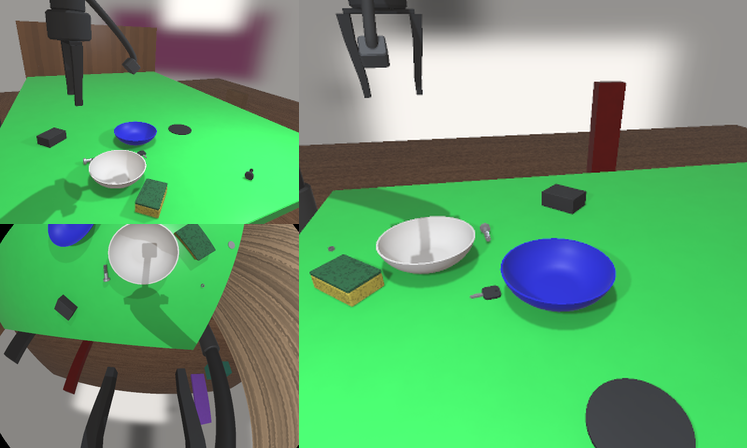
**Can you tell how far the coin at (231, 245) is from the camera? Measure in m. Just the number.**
0.170

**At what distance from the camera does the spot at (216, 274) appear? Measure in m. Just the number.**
0.247

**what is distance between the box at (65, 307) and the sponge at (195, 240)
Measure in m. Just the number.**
0.431

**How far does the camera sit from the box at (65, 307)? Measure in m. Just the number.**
0.307

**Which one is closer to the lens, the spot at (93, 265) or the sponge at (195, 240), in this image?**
sponge at (195, 240)

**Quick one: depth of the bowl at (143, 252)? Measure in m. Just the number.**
0.223

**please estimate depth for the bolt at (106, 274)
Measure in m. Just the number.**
0.257

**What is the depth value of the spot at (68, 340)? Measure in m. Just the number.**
1.891

